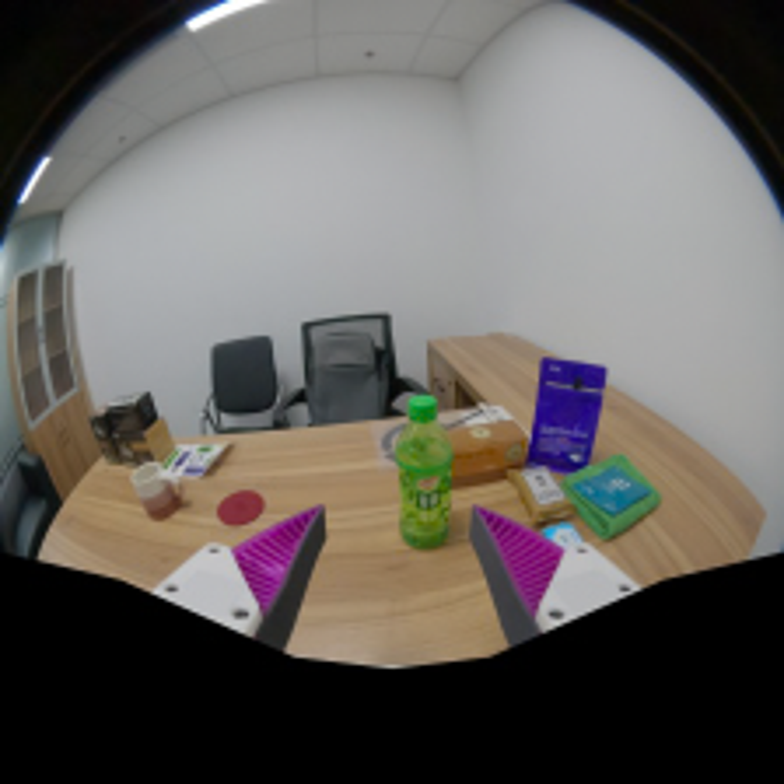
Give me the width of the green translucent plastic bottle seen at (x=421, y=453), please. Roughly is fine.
My estimate is 5 cm.
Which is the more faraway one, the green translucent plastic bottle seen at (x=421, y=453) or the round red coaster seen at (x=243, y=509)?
The round red coaster is further.
